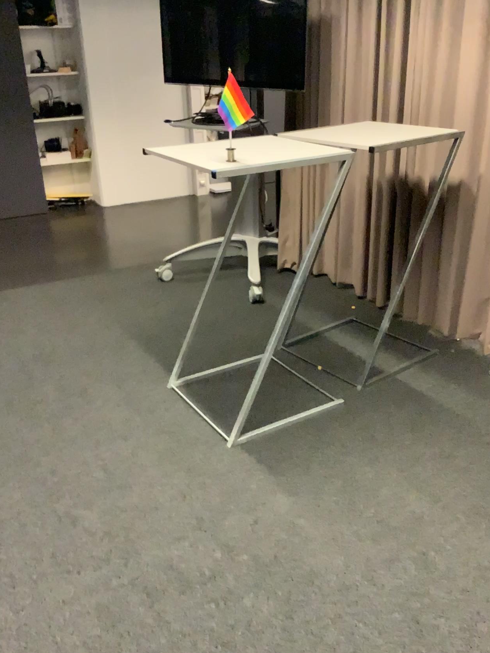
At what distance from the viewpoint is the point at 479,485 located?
224 centimetres

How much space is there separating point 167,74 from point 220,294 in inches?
58.7

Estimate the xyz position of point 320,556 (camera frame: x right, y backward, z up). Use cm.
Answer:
(24, -195, -72)

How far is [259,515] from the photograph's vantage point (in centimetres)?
215

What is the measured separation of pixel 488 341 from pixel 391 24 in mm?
1691

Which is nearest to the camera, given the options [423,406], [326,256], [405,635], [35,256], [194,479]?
[405,635]

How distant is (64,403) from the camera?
112 inches

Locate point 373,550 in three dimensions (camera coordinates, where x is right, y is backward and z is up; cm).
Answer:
(41, -197, -71)

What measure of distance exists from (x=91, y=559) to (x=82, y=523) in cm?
17

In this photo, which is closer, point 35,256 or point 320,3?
point 320,3

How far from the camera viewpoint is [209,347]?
3.30 meters

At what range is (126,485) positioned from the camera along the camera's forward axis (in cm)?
231

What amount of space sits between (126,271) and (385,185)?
1984mm

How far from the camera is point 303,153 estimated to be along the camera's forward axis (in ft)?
7.46

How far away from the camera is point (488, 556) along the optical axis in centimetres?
192

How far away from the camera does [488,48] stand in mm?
2774

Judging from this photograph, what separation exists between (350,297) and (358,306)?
0.46ft

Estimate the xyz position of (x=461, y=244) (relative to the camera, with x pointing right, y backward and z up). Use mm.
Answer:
(1095, -3152, 412)

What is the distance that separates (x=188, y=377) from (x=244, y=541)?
1119mm

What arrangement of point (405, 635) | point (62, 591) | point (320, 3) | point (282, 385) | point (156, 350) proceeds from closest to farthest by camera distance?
point (405, 635), point (62, 591), point (282, 385), point (156, 350), point (320, 3)

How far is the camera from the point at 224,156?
2.22 meters

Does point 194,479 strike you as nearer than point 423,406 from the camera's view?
Yes
